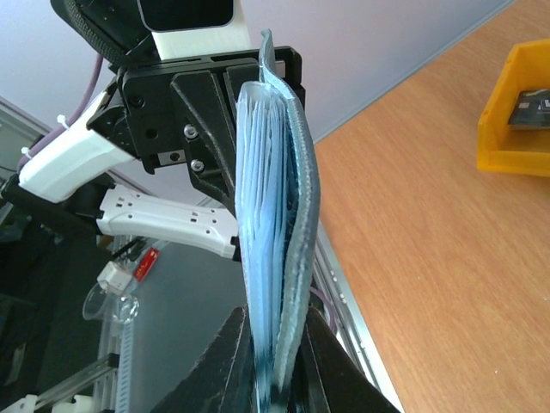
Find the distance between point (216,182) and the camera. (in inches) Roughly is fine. 7
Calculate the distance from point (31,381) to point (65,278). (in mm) 875
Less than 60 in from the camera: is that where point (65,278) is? No.
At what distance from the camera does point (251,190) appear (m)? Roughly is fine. 0.08
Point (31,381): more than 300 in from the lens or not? No.
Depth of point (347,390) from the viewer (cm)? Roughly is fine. 5
